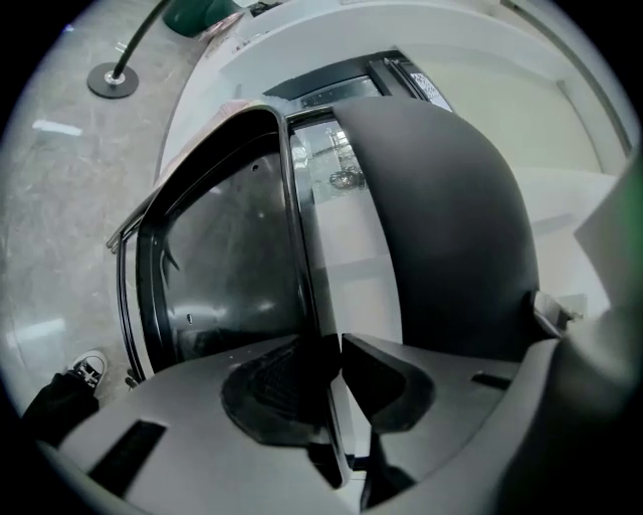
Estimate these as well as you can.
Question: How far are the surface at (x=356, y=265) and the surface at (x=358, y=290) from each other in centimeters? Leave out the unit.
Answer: 4

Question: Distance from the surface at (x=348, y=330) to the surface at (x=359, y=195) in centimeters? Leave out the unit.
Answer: 22

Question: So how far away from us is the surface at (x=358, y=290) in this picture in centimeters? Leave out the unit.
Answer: 23

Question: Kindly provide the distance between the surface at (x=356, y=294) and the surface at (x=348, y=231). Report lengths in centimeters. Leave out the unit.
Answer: 10

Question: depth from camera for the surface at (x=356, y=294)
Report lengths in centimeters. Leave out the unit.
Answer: 23

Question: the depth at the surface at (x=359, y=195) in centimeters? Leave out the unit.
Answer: 21

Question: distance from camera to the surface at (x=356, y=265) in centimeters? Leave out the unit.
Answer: 23

